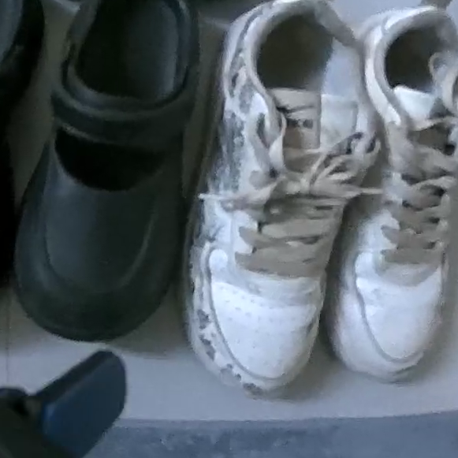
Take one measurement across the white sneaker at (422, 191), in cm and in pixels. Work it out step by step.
Actual size: about 27.2 cm
Endpoints: (401, 376), (443, 9)
Apparent size = sqrt((443 - 401)^2 + (376 - 9)^2) = 369 px
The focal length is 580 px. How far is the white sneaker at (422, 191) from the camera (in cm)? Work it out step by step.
Distance from the camera = focal length * actual size / apparent size = 580 * 27.2 / 369 = 42.8 cm
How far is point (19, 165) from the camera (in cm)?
38.1
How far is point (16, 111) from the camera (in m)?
0.383
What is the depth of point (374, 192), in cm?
37.0
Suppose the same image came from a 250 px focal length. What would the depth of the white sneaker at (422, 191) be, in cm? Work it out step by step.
Distance from the camera = focal length * actual size / apparent size = 250 * 27.2 / 369 = 18.4 cm
